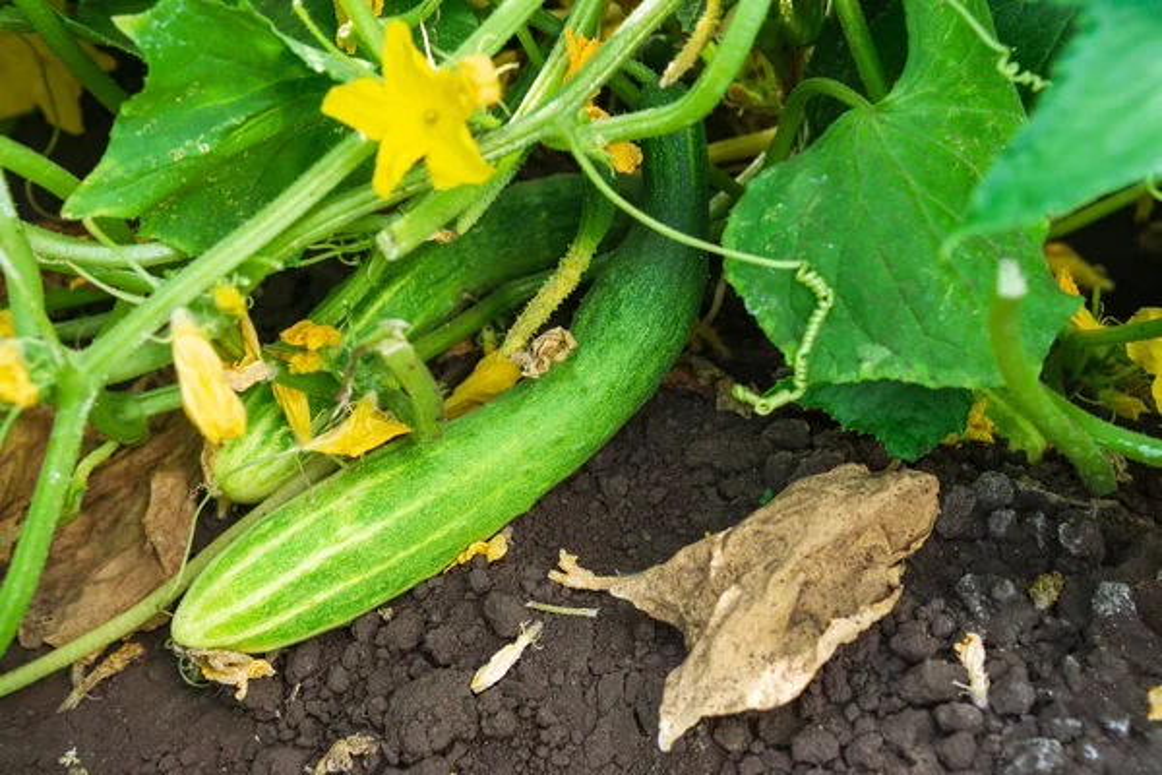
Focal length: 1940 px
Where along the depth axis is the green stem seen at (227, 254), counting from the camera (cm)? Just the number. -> 57.4
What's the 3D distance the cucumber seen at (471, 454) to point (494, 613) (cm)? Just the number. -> 5.5
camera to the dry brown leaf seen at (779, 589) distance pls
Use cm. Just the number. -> 60.1
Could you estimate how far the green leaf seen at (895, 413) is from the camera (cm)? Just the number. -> 62.7
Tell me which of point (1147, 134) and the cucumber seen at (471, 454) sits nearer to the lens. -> point (1147, 134)
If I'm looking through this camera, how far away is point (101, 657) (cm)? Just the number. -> 68.2
